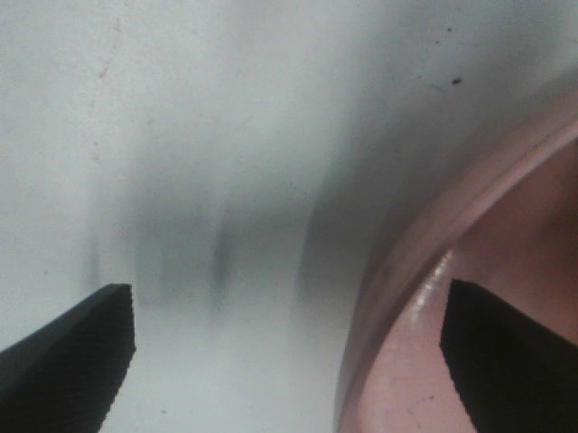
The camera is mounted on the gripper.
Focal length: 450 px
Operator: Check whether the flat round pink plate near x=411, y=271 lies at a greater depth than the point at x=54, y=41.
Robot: yes
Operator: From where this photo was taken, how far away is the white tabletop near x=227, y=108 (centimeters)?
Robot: 11.9
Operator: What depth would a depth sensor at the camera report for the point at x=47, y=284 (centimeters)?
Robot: 13.3
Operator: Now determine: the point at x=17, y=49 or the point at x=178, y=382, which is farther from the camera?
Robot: point at x=178, y=382
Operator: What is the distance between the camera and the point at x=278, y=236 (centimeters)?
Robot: 13.3
